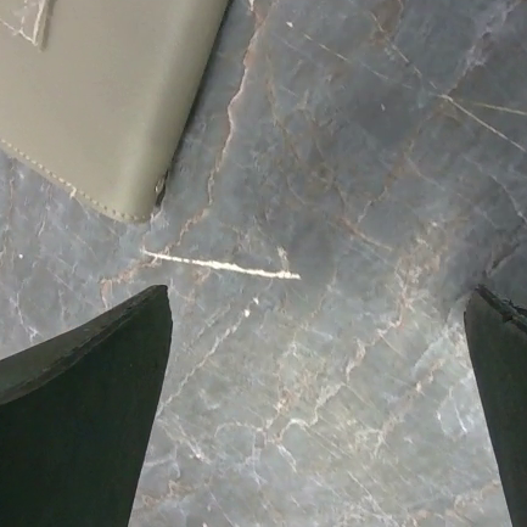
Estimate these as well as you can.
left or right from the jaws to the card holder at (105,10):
left
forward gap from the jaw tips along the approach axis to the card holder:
67 mm
